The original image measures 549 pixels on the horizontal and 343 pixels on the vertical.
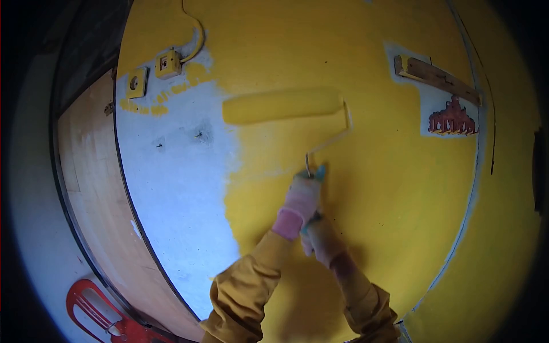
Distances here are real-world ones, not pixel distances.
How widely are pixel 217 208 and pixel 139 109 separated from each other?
34.6cm

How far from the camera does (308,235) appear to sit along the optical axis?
298 millimetres

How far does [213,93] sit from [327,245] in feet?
1.272

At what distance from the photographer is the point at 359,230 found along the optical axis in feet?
1.478

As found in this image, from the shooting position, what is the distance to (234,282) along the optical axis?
232 mm

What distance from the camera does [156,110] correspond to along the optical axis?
343mm

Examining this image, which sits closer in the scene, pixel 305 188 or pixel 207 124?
pixel 305 188

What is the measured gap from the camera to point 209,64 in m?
0.324

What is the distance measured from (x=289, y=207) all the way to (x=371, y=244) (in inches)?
14.18

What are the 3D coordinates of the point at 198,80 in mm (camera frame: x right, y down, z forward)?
(-180, -208, 333)

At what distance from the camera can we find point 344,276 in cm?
26.0

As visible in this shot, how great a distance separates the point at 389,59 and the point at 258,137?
416mm

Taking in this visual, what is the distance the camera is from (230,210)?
1.388 feet

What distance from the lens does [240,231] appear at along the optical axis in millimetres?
439

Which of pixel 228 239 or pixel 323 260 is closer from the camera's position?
pixel 323 260

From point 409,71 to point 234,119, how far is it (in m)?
0.449

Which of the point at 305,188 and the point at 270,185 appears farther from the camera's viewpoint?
the point at 270,185

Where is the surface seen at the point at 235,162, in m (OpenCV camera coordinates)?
(-0.097, -0.021, 0.395)

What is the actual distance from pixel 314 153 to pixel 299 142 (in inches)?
1.67

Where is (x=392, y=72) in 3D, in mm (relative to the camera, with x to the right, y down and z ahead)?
(305, -264, 337)

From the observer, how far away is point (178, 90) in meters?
0.333
